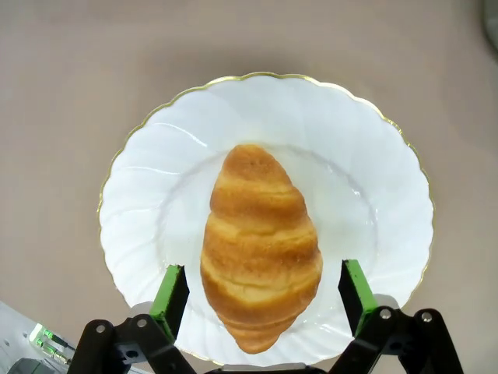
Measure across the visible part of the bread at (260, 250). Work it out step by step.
Real size ≈ 6.6 cm
Edges: (204, 242), (321, 259)
Size in pixels = sqrt((321 - 204)^2 + (259 - 242)^2) = 118 px
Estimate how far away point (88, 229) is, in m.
0.19
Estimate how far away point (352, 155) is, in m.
0.14
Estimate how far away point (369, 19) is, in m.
0.13
